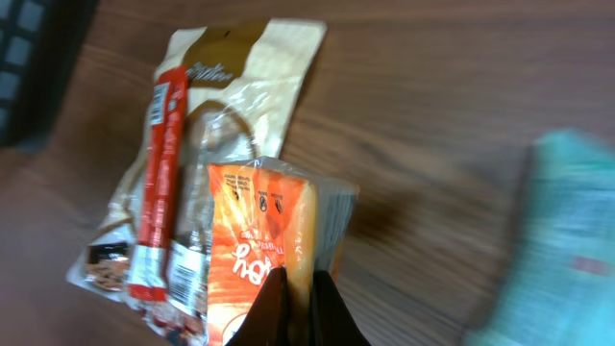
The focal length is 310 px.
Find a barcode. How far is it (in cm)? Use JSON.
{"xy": [157, 111], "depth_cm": 21.9}
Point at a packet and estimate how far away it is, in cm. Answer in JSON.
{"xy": [282, 211], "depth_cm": 9.7}
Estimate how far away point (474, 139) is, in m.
0.16
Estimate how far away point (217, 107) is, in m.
0.20
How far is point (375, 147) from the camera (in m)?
0.18
